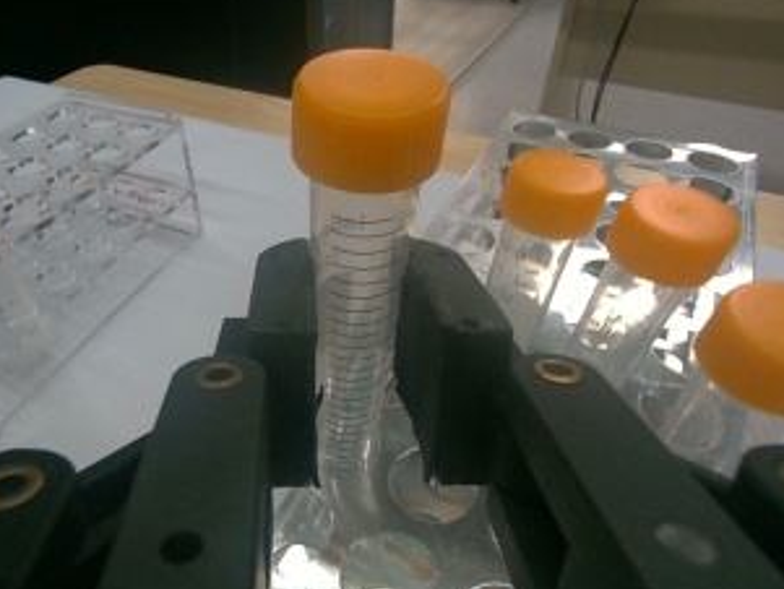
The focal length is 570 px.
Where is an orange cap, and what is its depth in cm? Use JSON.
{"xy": [371, 92], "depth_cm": 6.2}
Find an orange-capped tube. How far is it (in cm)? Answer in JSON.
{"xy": [780, 340], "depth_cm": 8.5}
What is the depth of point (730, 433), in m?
0.098
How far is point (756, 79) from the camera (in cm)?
118.6
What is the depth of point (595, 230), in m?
0.197
